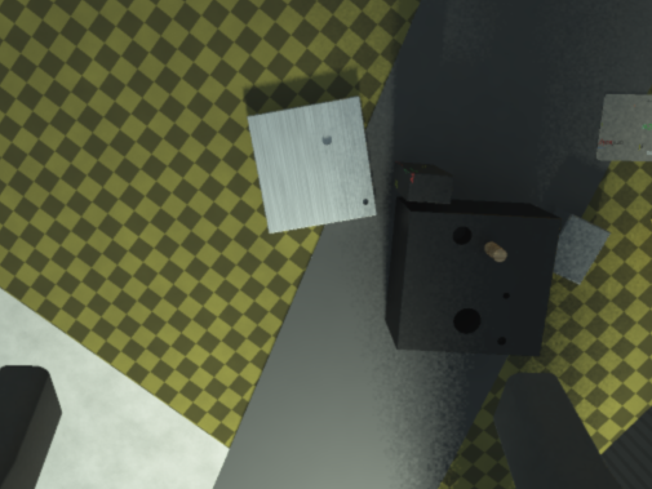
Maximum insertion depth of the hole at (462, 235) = 18 mm
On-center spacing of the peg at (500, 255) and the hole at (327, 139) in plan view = 145 mm
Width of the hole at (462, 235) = 15 mm
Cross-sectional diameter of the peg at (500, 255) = 10 mm
